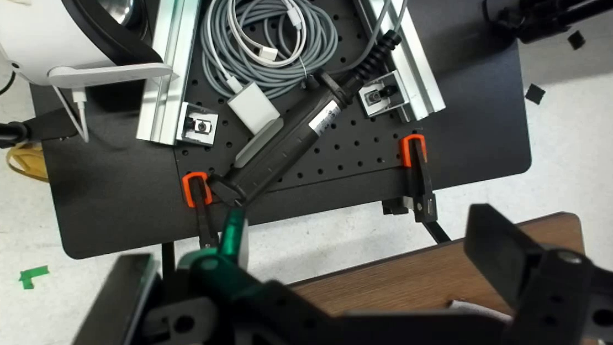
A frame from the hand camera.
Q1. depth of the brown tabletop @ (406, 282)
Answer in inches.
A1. The camera is 21.8 in from the brown tabletop @ (406, 282).

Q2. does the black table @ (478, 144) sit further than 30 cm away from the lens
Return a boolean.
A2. True

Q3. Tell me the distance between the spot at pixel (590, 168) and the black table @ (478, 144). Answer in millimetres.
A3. Best guess: 1222 mm.

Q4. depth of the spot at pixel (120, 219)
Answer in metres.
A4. 0.479 m from the camera.

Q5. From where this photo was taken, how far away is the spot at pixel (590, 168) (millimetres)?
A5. 1497 mm or so.

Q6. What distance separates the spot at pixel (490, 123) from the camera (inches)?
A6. That's 22.2 in.

